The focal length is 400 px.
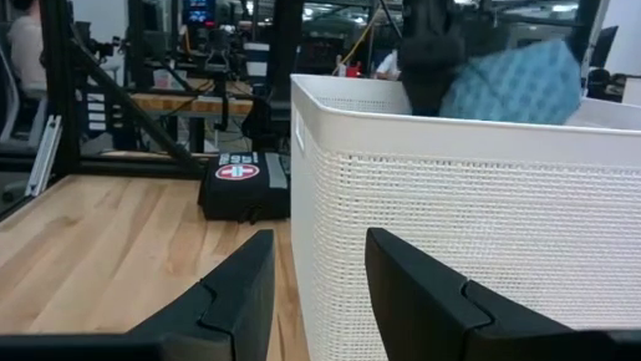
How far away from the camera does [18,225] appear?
1.667 feet

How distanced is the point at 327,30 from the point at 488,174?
434.3 cm

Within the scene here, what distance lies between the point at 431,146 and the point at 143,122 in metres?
0.604

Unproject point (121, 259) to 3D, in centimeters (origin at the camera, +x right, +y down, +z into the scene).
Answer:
(-23.4, 9.3, 45.8)

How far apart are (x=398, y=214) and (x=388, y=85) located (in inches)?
11.53

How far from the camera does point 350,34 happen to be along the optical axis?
4.288 metres

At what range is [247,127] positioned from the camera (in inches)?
29.24

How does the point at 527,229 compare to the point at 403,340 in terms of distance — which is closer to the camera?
the point at 403,340

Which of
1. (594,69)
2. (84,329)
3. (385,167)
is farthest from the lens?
(594,69)

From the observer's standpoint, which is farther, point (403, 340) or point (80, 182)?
point (80, 182)

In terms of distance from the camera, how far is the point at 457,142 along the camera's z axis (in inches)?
9.00

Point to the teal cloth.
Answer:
(479, 86)

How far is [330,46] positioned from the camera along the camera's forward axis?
4063 mm

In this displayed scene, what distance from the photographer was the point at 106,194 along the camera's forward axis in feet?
2.109

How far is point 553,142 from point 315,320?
189 millimetres

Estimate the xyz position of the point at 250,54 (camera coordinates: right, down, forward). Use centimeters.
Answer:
(-33.6, -60.6, 192.4)

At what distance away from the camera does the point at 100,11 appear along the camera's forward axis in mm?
3147

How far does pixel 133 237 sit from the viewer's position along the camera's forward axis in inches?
20.24
